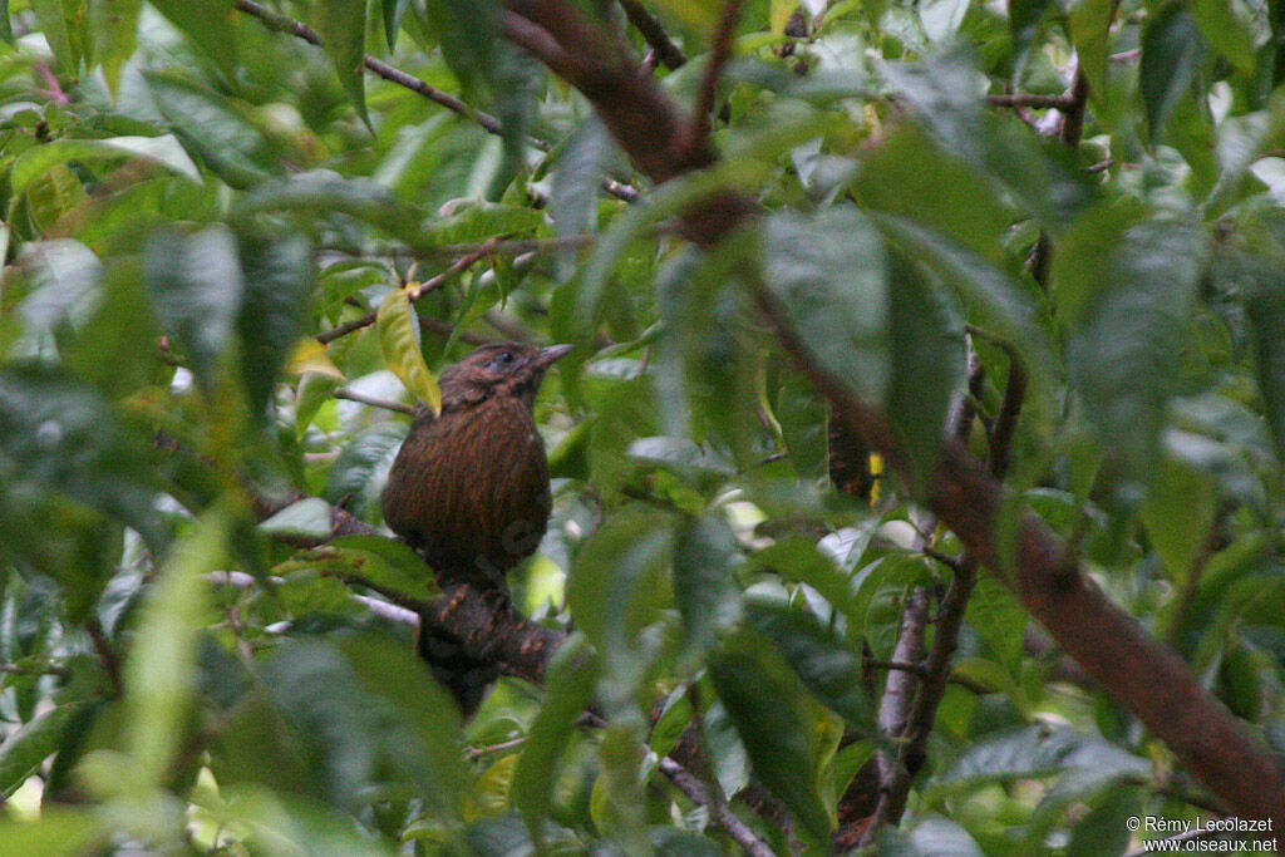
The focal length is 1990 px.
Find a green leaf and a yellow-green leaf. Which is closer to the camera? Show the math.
Green leaf: at (171, 648), depth ≈ 57.6 cm
Yellow-green leaf: at (407, 349), depth ≈ 94.5 cm
Depths: 57.6 < 94.5
Answer: green leaf
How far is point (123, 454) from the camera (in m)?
0.61
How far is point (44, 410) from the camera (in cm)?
61.8
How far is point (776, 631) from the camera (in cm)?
73.7
